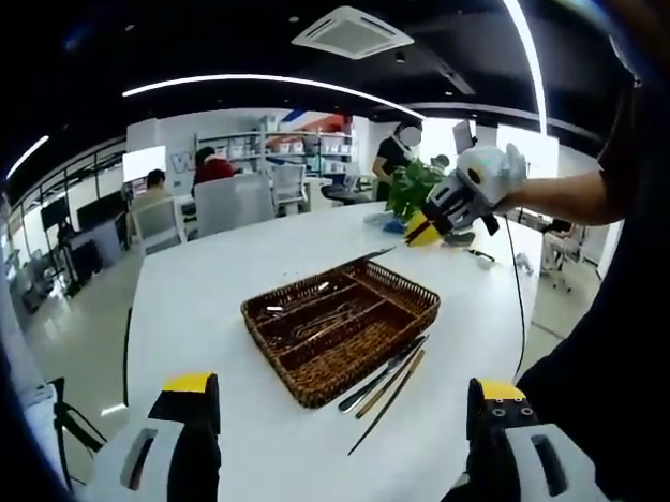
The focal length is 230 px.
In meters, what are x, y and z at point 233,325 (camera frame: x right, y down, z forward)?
(-0.219, 0.154, 0.427)

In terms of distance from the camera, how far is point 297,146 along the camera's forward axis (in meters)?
5.35

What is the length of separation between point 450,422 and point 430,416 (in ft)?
0.11

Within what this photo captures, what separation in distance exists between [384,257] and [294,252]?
309mm

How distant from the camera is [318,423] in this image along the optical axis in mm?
242

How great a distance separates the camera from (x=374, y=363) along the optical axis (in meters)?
0.32

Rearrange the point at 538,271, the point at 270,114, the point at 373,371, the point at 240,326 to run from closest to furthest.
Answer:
the point at 373,371
the point at 240,326
the point at 538,271
the point at 270,114

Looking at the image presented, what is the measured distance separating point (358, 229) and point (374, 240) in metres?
0.17

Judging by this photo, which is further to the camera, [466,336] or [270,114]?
[270,114]

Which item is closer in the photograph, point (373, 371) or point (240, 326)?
point (373, 371)

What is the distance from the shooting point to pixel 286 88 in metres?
4.17

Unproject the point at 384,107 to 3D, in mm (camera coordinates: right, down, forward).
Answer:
(1358, -4185, 5483)

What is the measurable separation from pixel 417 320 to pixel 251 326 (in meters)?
0.30

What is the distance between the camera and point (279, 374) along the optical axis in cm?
31.3

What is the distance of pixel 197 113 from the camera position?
3951 mm

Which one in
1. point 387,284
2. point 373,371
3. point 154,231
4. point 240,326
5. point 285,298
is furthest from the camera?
point 154,231

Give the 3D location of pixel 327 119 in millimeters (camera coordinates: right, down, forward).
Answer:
(-246, -3689, 5557)

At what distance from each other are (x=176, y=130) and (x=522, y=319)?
633.2 centimetres

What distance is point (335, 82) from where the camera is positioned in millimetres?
3865

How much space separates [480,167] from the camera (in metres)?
0.21

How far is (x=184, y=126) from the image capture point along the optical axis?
3.91m

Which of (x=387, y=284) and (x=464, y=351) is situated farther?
(x=387, y=284)

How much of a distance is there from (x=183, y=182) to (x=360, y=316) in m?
5.69
